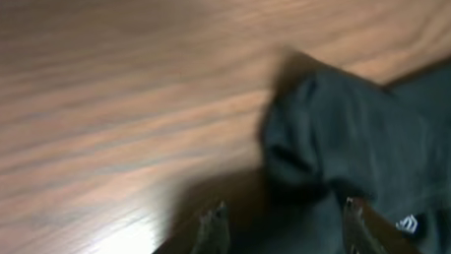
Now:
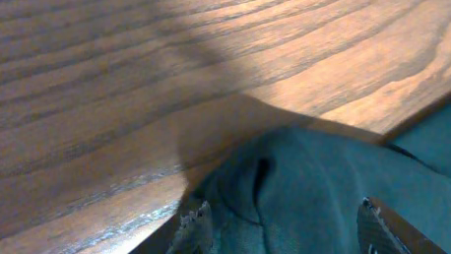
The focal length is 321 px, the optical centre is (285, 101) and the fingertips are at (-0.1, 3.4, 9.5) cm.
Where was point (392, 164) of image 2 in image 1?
[388, 104]
